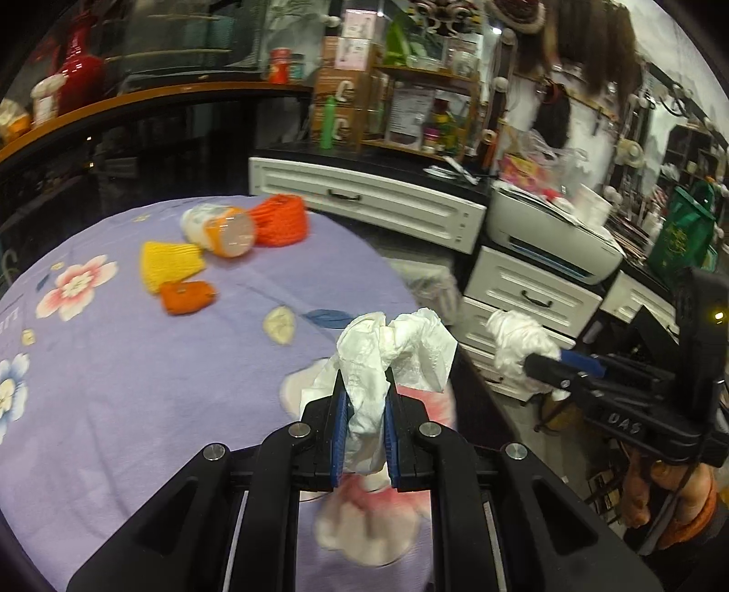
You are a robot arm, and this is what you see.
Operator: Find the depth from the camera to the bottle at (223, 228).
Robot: Somewhere near 26.8 cm.
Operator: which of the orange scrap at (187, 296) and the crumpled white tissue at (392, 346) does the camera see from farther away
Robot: The orange scrap is deeper.
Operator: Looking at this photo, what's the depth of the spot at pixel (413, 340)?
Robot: 12.1 cm.
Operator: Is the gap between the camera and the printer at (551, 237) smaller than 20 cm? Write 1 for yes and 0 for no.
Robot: 0
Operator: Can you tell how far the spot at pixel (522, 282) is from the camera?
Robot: 71.1 cm from the camera.
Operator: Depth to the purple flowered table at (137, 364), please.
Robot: Looks like 18.0 cm.
